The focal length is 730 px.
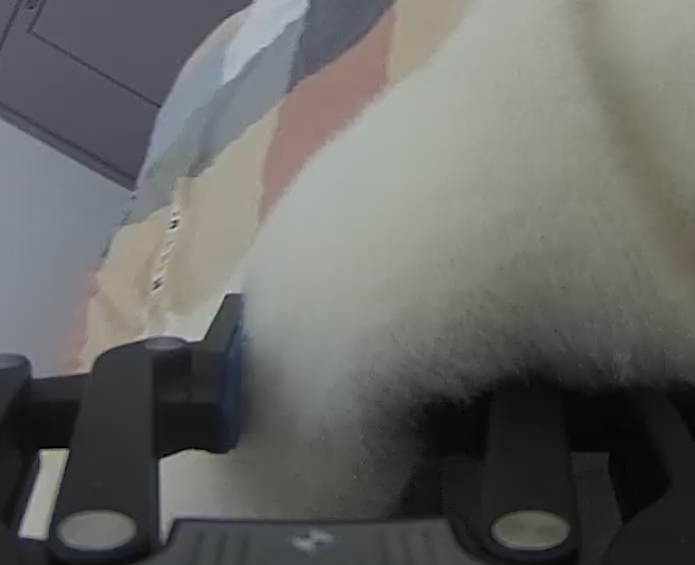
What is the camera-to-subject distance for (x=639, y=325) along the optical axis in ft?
0.265

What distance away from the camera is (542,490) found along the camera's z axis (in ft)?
0.224

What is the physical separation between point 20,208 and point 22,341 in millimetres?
410

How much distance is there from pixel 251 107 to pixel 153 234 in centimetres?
21.5

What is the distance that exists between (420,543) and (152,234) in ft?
2.982

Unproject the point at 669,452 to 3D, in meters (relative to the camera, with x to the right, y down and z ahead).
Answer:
(0.033, 0.019, 0.071)

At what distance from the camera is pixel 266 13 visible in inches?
38.52

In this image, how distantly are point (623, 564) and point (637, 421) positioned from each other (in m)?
0.026

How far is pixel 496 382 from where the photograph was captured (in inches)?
3.55

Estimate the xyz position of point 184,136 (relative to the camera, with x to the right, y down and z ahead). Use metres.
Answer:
(-0.234, -0.207, 1.038)

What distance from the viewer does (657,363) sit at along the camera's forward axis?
0.271ft

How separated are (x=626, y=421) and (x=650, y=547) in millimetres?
26

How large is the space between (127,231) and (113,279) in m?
0.080

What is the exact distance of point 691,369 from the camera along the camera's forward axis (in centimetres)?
8.2

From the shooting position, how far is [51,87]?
6.441 feet

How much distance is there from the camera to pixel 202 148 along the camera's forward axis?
92.8 cm

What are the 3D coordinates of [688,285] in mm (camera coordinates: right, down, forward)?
(39, 2, 80)

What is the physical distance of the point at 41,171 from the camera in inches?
83.74
